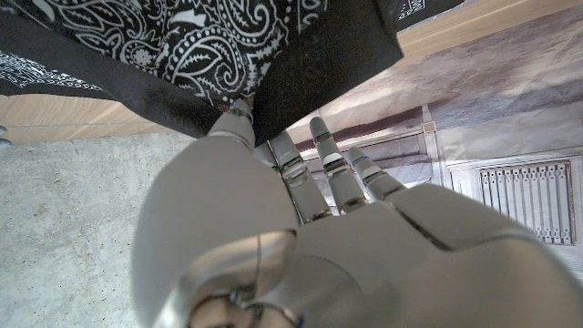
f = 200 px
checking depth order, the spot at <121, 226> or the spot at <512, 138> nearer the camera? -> the spot at <512, 138>
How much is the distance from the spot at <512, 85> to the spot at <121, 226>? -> ~1.225m
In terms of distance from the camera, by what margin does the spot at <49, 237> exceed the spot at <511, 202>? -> ~0.109m
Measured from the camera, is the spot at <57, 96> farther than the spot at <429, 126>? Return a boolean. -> false
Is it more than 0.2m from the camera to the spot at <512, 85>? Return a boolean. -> true
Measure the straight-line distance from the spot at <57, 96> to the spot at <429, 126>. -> ~0.791m
